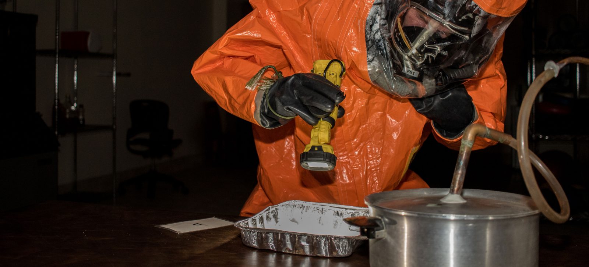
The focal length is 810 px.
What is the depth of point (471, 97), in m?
1.97
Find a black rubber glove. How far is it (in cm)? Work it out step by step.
Pixel: (299, 100)
Edge pixels: (260, 108), (342, 92)
Apparent size = √((342 − 260)² + (108 − 92)²) = 84 px
True size ≈ 17.0 cm
Depth = focal length × true size ÷ apparent size = 810 × 17.0 ÷ 84 = 163.9 cm
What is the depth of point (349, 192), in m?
2.00
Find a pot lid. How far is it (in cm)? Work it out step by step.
Pixel: (453, 210)
Edge pixels: (364, 200), (537, 209)
Apparent size = √((537 − 364)² + (209 − 200)²) = 173 px
True size ≈ 29.8 cm
Depth = focal length × true size ÷ apparent size = 810 × 29.8 ÷ 173 = 139.5 cm
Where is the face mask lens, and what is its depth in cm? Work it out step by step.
Pixel: (423, 38)
Edge pixels: (391, 23), (452, 51)
Apparent size = √((452 − 391)² + (51 − 23)²) = 67 px
True size ≈ 13.4 cm
Depth = focal length × true size ÷ apparent size = 810 × 13.4 ÷ 67 = 162.0 cm
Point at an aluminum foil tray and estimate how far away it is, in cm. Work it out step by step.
Pixel: (304, 228)
Edge pixels: (234, 225), (365, 237)
Apparent size = √((365 − 234)² + (237 − 225)²) = 132 px
True size ≈ 28.1 cm
Depth = focal length × true size ÷ apparent size = 810 × 28.1 ÷ 132 = 172.4 cm
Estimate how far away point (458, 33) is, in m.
1.59
